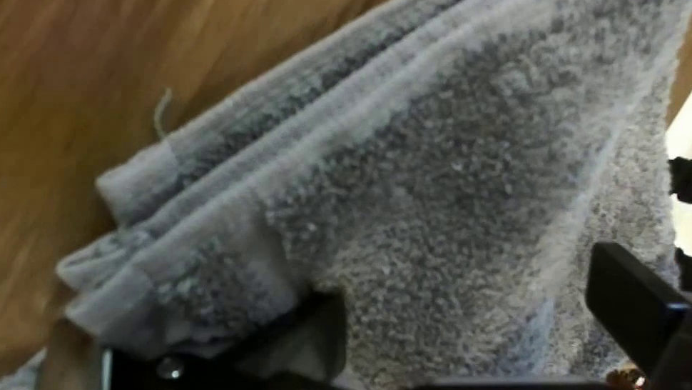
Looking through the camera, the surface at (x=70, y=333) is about 11.3 centimeters away.
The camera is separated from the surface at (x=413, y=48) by 12.3 centimeters.
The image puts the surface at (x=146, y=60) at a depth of 10.4 centimeters.
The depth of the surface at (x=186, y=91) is 11.0 centimeters.
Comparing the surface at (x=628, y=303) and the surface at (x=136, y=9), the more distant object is the surface at (x=628, y=303).
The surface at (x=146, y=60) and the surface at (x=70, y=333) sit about 6.0 centimeters from each other.
